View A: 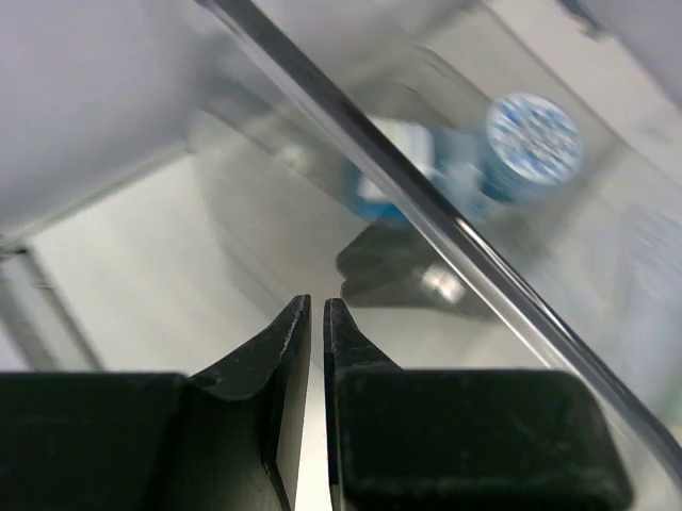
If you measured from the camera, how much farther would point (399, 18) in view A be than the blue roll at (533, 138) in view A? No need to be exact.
21 cm
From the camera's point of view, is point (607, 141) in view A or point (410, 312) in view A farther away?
point (607, 141) in view A
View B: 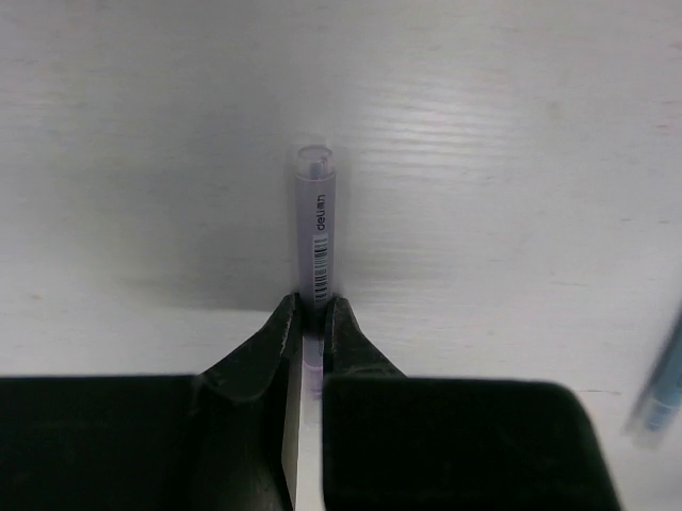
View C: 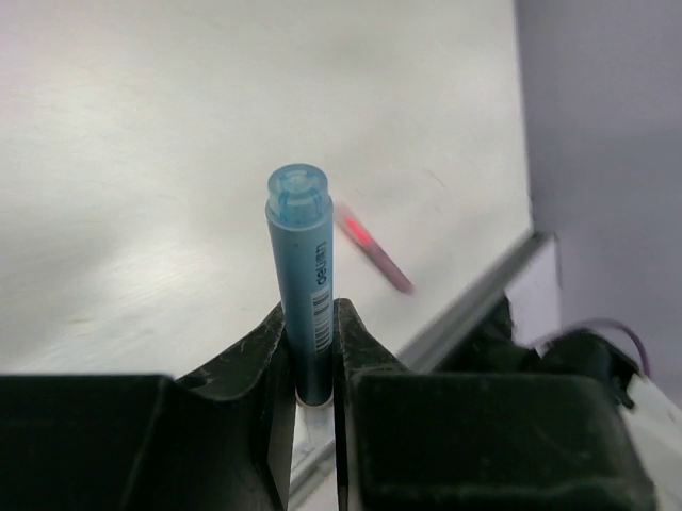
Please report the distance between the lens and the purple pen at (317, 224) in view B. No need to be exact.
12 cm
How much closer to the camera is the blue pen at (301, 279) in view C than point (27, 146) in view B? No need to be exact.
4 cm
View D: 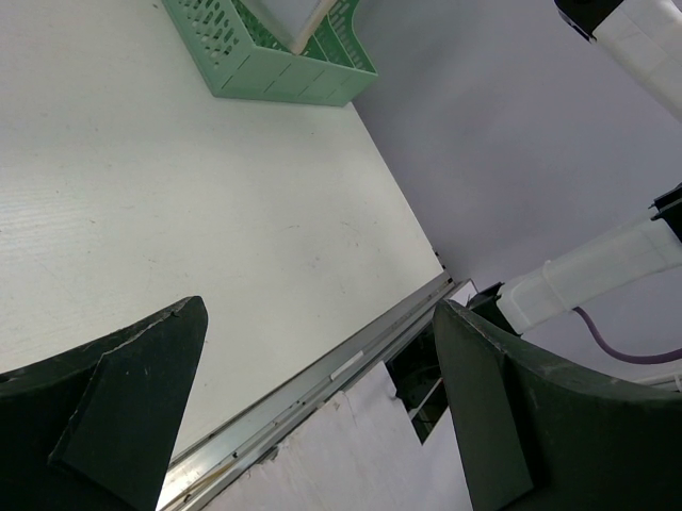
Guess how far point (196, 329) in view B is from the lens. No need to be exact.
15 cm
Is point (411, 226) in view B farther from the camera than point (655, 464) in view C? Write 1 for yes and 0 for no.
0
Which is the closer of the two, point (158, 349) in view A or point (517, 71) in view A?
point (158, 349) in view A
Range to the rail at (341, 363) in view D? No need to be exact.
49 cm
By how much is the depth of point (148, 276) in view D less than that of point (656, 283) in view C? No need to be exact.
23 cm
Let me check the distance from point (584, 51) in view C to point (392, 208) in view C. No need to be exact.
38 cm
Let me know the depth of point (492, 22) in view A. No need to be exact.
51 cm
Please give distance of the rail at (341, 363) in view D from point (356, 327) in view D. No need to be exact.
6 cm
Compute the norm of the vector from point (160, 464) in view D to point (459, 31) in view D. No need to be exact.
85 cm
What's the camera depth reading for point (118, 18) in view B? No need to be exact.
9 cm
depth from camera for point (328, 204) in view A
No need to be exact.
41 cm
